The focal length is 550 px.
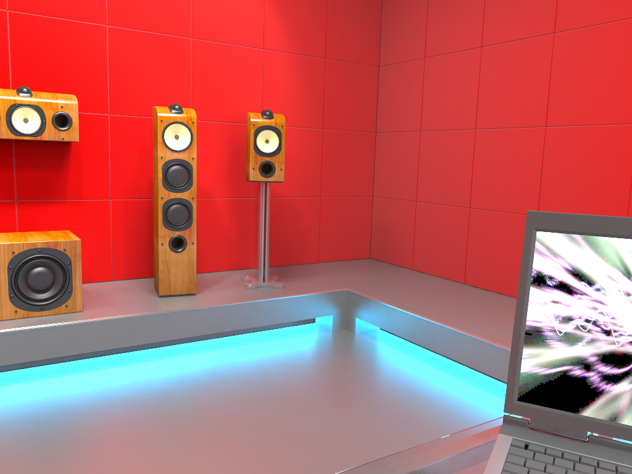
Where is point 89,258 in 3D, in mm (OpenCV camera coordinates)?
(-1351, 127, 3260)

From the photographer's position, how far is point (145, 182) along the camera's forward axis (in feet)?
11.1

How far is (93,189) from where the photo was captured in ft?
10.6

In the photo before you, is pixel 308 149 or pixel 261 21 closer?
pixel 261 21

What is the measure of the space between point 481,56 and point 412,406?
2.21m

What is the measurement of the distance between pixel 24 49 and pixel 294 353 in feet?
7.15

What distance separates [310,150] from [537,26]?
65.9 inches

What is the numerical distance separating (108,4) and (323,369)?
7.77 feet

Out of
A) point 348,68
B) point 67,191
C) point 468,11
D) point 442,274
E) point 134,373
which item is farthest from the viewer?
point 348,68

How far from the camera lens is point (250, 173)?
3186 mm

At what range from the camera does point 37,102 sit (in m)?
2.80

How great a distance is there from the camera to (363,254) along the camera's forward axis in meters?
4.38

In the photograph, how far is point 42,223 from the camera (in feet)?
10.2

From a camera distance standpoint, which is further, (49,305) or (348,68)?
(348,68)

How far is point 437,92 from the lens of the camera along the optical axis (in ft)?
12.2

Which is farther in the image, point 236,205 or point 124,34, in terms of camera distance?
point 236,205

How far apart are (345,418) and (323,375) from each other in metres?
0.44

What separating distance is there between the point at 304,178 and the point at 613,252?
3.38 m

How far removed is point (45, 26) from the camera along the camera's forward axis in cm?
297

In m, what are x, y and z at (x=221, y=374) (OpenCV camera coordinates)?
(-0.45, 0.66, 2.61)

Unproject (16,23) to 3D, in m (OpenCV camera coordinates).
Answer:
(-1.59, -1.13, 2.90)

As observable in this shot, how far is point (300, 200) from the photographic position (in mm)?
3997

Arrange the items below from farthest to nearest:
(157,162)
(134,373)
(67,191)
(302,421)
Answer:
(67,191) → (157,162) → (134,373) → (302,421)
